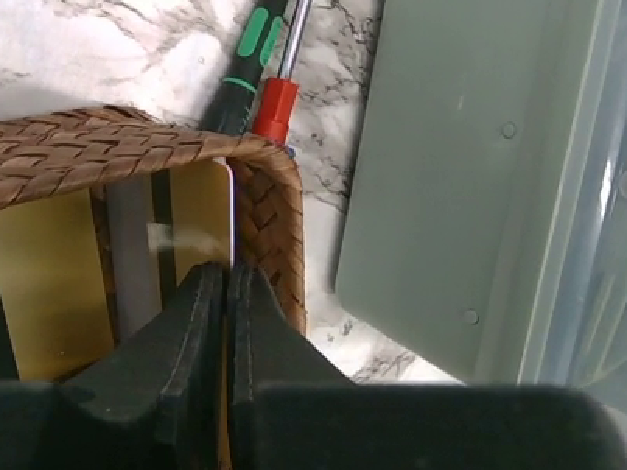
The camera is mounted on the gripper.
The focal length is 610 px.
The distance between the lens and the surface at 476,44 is 236 millimetres.
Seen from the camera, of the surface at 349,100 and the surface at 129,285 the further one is the surface at 349,100.
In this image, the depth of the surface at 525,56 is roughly 219 millimetres.
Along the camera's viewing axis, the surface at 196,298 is 119 millimetres out.
